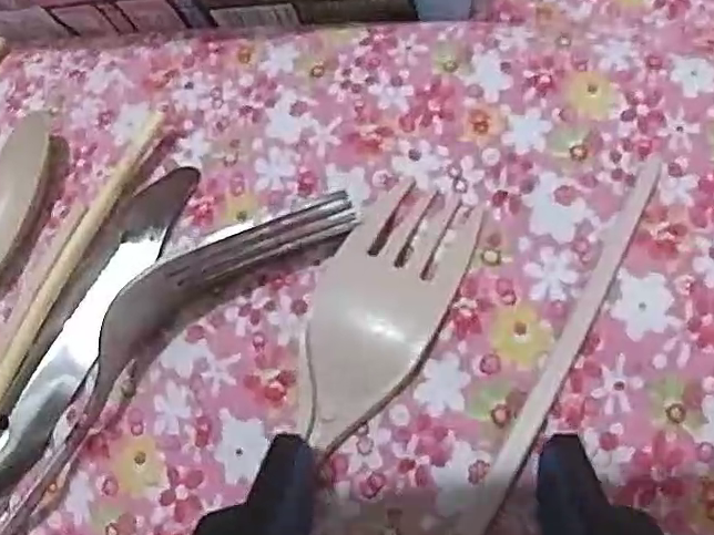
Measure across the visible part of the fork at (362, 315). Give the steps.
True size ~ 2.7 cm
Endpoints: (315, 294), (429, 346)
Size in the image = sqrt((429 - 315)**2 + (346 - 294)**2) = 125 px
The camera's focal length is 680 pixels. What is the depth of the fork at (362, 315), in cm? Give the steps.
Depth = focal length * true size / size in the image = 680 * 2.7 / 125 = 14.7 cm
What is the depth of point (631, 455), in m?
0.123
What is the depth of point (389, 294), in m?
0.142
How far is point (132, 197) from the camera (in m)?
0.162
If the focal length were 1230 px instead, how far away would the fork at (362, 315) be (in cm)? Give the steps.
Depth = focal length * true size / size in the image = 1230 * 2.7 / 125 = 26.6 cm
